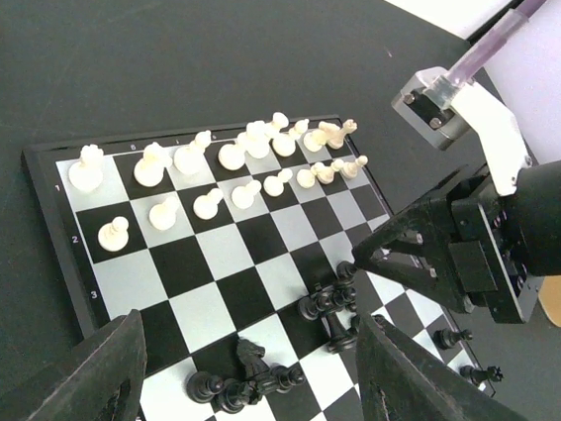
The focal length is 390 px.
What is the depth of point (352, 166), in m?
0.338
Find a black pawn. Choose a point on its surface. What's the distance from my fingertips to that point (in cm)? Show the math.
Where the fingertips would meet: at (252, 337), depth ≈ 9.6 cm
Black pawn: at (205, 384), depth ≈ 19.5 cm
Ahead = object depth − fingertip depth = 19.5 − 9.6 = 9.9 cm
Right of the fingertips ≈ -2.3 cm
Down from the fingertips ≈ 5.8 cm
Total distance = √(ahead² + right² + down²) = √(9.9² + (-2.3)² + 5.8²) = 11.7 cm
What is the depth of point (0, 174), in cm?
21.7
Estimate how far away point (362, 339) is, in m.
0.091
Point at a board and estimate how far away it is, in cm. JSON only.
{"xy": [216, 280], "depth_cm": 23.5}
